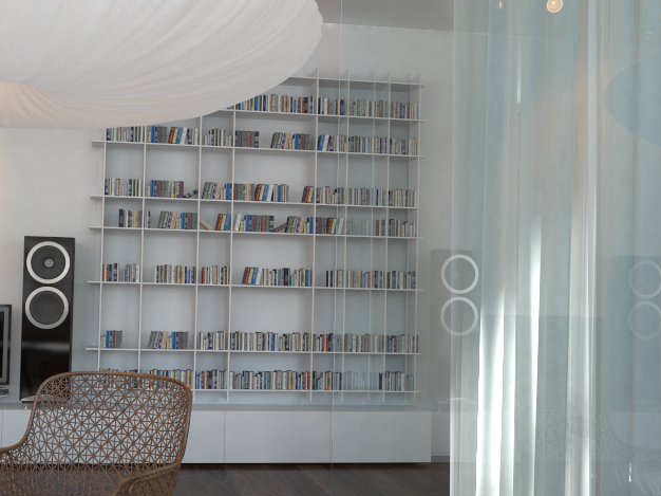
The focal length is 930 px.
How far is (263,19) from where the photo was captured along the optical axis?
1.81m

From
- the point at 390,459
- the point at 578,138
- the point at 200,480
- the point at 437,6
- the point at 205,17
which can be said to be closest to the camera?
the point at 205,17

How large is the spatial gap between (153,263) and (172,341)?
20.7 inches

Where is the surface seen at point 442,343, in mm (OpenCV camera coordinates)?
(301, 257, 2549)

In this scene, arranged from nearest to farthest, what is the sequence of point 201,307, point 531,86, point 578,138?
point 578,138 < point 531,86 < point 201,307

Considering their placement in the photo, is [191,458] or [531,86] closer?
[531,86]

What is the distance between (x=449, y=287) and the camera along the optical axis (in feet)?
8.26

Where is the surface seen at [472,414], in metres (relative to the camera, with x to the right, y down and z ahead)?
(0.35, 0.41, 2.33)

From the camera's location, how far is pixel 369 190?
10.9 ft

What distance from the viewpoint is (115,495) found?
2757 mm

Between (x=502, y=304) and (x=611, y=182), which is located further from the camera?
(x=502, y=304)

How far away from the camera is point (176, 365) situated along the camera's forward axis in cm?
578

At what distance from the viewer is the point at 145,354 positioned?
5734mm

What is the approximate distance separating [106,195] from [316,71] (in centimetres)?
152

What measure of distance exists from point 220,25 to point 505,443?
1118mm

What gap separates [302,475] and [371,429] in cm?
223

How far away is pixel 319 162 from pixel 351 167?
2.49m

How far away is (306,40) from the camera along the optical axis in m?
2.03

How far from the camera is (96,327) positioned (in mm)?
5665

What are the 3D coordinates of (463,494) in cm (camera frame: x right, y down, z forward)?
(33, 62, 237)

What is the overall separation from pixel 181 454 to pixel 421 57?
154 cm

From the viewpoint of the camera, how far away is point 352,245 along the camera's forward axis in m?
3.52

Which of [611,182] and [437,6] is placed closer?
[611,182]
